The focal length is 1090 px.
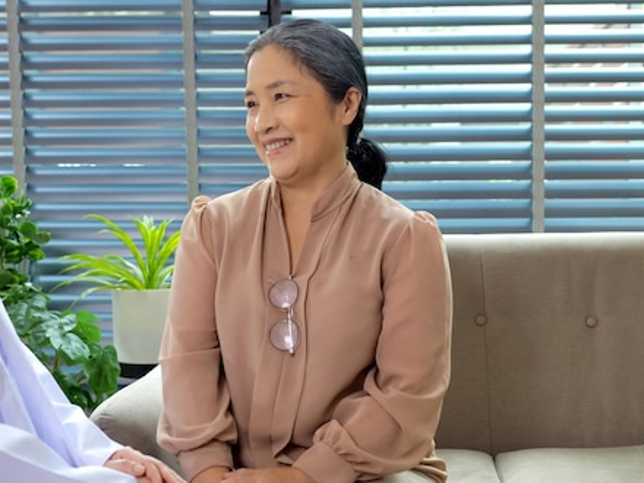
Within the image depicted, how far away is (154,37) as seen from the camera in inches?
149

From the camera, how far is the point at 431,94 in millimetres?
3753

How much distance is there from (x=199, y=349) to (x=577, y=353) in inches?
42.9

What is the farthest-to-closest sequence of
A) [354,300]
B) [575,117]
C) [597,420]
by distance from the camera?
[575,117] → [597,420] → [354,300]

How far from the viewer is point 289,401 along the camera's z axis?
2.20 m

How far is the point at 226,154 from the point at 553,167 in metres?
1.12

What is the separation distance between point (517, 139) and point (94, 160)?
1.46 meters

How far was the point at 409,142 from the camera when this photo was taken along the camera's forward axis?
376cm

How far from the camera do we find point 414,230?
7.33 feet

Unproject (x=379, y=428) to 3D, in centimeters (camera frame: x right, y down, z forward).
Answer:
(11, 36, 213)

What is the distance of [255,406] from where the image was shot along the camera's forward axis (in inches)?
87.4

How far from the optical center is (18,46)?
3.76 meters

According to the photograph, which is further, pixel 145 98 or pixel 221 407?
pixel 145 98

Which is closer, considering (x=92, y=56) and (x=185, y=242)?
(x=185, y=242)

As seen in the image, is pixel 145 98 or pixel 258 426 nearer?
pixel 258 426

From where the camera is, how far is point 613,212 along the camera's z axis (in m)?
3.79

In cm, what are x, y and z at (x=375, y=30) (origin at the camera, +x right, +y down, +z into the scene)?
(18, -73, 379)

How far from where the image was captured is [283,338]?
7.19 feet

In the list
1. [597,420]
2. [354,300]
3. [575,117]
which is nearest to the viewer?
[354,300]

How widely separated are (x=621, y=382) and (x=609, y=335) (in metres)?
0.12

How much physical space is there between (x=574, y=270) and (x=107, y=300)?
1.72m

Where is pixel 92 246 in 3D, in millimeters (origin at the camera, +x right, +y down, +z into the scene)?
(-812, 18, 3848)

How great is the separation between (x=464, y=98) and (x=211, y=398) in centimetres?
185
